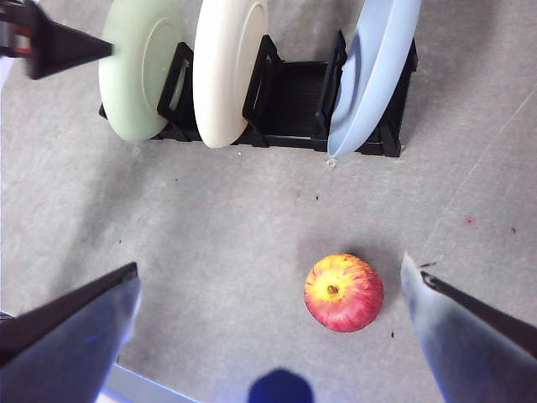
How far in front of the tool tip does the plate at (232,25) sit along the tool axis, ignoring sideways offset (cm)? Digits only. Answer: 27.9
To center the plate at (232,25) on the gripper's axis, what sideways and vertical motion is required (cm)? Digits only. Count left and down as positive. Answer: (4.0, -9.7)
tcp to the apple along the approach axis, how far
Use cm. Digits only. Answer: 17.1
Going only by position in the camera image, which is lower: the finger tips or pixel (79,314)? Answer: pixel (79,314)
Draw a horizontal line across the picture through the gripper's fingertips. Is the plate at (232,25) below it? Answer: no
